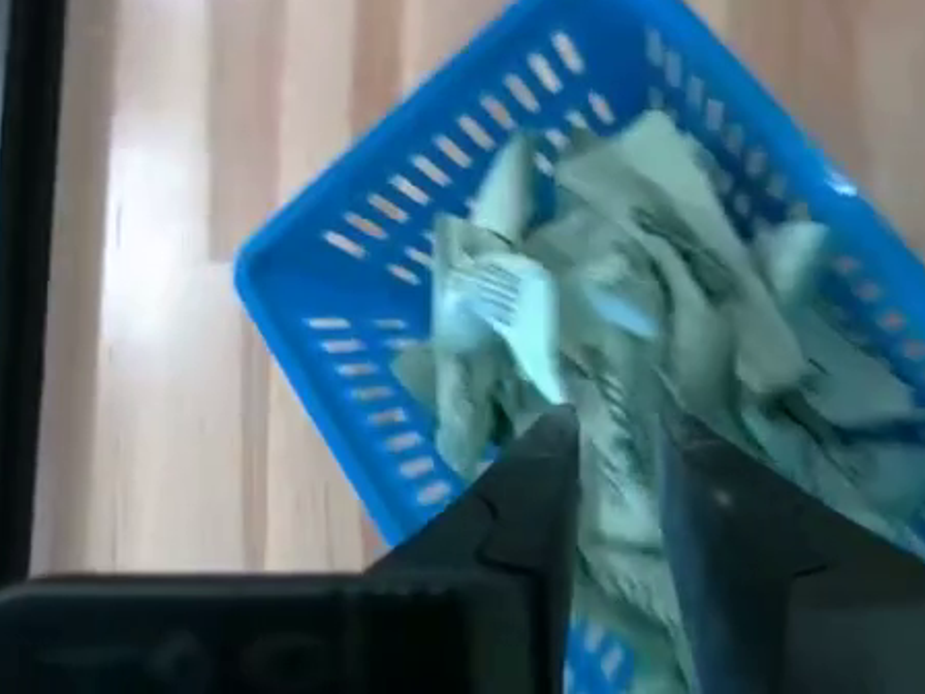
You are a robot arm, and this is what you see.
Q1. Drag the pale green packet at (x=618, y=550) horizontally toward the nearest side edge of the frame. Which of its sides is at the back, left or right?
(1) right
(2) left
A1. 2

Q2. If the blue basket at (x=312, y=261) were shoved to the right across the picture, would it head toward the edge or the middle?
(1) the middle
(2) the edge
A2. 1

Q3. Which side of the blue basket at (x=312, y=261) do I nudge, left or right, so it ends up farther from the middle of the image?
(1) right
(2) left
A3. 1

